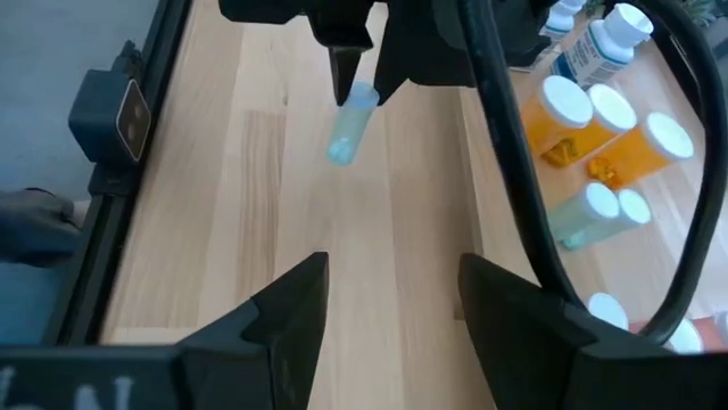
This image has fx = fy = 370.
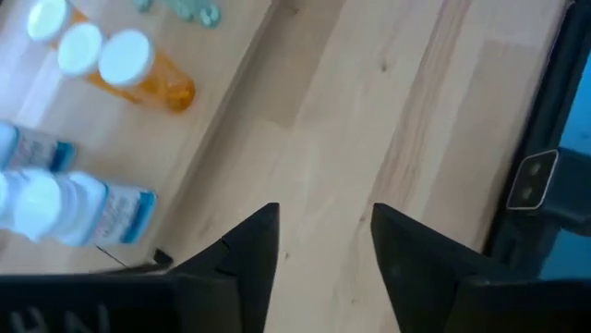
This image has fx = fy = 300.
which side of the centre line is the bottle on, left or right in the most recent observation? left
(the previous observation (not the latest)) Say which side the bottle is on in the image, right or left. right
